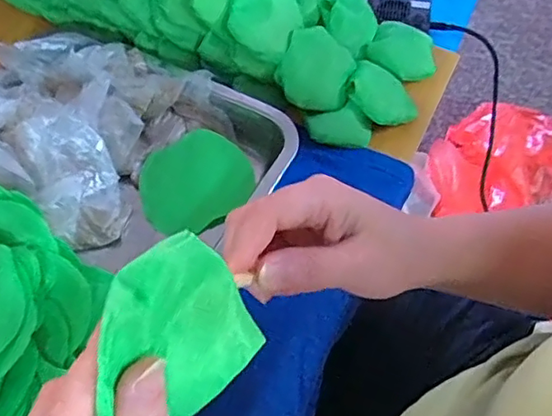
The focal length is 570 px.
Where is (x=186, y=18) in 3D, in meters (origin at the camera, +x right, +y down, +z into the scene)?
(-0.078, -0.165, 0.486)

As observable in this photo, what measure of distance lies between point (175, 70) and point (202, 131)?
6.6 cm

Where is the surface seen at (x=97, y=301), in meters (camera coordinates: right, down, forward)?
(-0.122, 0.064, 0.394)

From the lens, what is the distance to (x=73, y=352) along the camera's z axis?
0.38 meters

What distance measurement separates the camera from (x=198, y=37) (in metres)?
0.50

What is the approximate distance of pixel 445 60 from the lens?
570mm

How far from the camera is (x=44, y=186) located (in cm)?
41.3

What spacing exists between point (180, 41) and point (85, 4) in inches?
4.23

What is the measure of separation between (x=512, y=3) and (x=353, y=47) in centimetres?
139.3

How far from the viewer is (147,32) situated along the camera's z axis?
1.671 feet

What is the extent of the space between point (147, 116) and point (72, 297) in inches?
6.46

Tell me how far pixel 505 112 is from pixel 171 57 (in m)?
0.78

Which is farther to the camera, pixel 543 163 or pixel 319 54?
pixel 543 163

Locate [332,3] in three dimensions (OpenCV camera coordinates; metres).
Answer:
(0.054, -0.196, 0.535)

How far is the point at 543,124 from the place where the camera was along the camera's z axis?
3.889ft

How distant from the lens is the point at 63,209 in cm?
41.6

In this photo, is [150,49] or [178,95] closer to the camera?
[178,95]

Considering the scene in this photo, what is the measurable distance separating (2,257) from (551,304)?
1.168ft

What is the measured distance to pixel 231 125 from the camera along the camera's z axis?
1.574ft

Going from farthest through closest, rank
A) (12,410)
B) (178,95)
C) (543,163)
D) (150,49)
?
(543,163)
(150,49)
(178,95)
(12,410)

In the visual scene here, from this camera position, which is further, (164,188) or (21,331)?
(164,188)

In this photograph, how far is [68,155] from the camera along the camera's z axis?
434 mm

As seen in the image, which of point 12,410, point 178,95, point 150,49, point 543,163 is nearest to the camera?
point 12,410
